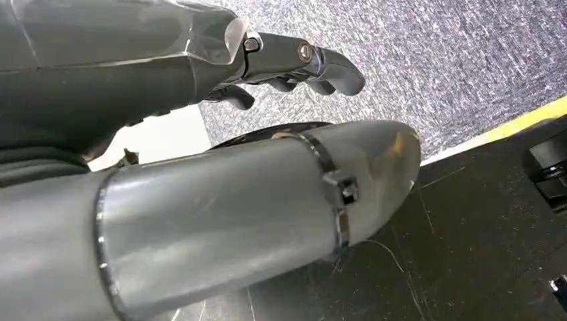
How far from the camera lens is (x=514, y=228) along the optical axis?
3.88 inches

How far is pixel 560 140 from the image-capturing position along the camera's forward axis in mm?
137

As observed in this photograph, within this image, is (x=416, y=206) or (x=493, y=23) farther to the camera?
(x=493, y=23)

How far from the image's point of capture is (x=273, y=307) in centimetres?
8.1

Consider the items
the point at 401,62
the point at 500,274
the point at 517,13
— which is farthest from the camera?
the point at 401,62

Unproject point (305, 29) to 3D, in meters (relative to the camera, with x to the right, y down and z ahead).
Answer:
(0.060, -0.340, 0.741)

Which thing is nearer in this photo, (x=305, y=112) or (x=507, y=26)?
(x=507, y=26)

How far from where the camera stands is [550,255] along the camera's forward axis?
9.7 centimetres

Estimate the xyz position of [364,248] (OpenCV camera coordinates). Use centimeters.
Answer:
(2.5, 2.6, 8.8)

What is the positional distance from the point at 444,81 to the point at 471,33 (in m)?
0.082

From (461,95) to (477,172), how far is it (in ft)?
1.555

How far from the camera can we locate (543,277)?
3.69 inches

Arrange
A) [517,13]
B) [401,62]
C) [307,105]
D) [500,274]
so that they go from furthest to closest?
1. [307,105]
2. [401,62]
3. [517,13]
4. [500,274]

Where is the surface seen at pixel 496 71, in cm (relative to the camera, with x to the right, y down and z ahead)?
(34.2, -14.5, 45.9)

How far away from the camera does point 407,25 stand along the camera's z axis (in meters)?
0.555

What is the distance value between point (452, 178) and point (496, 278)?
0.034 m

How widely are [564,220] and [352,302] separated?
8.6 centimetres

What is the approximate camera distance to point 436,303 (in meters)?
0.085

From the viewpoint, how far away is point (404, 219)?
0.307 feet

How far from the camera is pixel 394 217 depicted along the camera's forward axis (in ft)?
0.306

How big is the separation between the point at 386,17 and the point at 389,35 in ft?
0.120

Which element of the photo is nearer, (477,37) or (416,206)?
(416,206)
